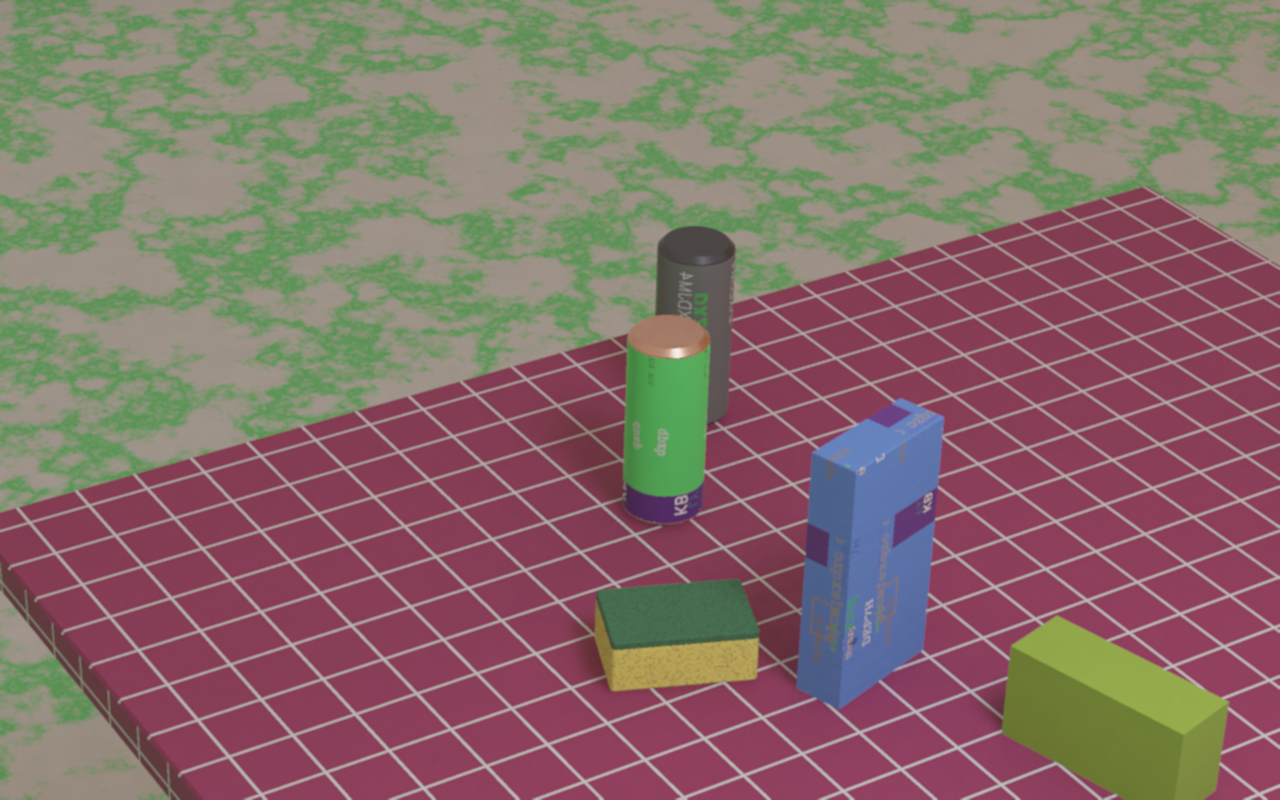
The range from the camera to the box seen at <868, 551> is 1.89 m.
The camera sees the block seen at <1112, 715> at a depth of 1.84 m.
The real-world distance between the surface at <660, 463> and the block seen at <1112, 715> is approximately 0.37 m.
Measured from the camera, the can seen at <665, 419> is 2.06 m away.
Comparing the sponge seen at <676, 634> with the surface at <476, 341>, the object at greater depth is the surface at <476, 341>.
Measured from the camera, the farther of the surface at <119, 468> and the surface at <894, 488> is the surface at <119, 468>.
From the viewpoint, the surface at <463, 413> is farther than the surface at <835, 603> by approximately 0.32 m.
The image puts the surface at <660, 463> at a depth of 2.07 m.
